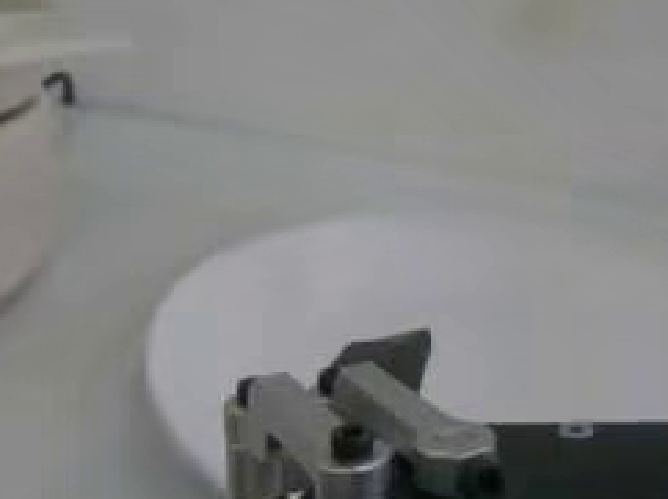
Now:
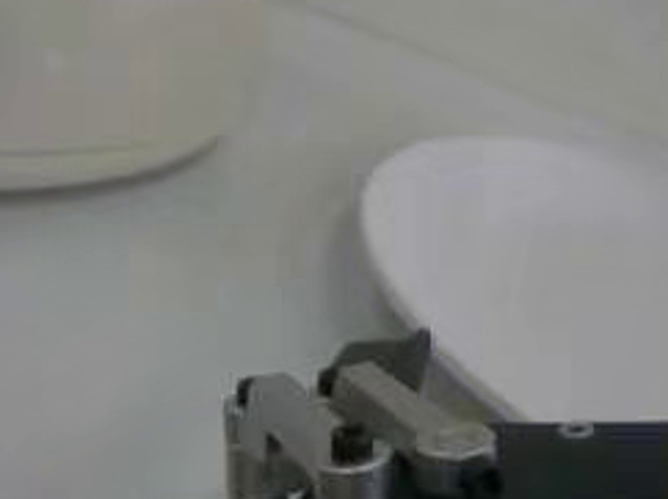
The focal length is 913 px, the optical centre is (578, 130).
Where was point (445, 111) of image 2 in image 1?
[293, 200]
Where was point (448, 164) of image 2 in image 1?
[267, 261]
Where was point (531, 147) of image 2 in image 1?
[361, 225]
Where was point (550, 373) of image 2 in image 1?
hidden
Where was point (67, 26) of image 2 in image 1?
out of view
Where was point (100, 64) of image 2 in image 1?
out of view
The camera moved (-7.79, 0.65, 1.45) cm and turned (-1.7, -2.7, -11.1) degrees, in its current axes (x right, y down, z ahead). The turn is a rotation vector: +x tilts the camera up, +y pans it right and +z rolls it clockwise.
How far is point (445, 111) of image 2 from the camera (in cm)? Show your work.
In image 1: (293, 200)
Lens distortion: small
Without the rotation = (293, 200) rotated by (1.7, 2.7, 11.1) degrees = (334, 121)
Parallax in x = 334 - 445 = -111 px
Pixels from centre = 334 - 578 = -244 px
Depth = (focal length × move right - pixels from centre × move ahead) / parallax = (913 × (-7.79) - (-244) × 1.45) / (-111) = (-7112.27 - (-353.8)) / (-111) = -6758.47 / (-111) = 60.9 cm
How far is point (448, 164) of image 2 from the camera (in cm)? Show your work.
In image 1: (267, 261)
Lens distortion: small
Without the rotation = (267, 261) rotated by (1.7, 2.7, 11.1) degrees = (299, 175)
Parallax in x = 299 - 448 = -149 px
Pixels from centre = 299 - 578 = -279 px
Depth = (focal length × move right - pixels from centre × move ahead) / parallax = (913 × (-7.79) - (-279) × 1.45) / (-149) = (-7112.27 - (-404.55)) / (-149) = -6707.72 / (-149) = 45.0 cm
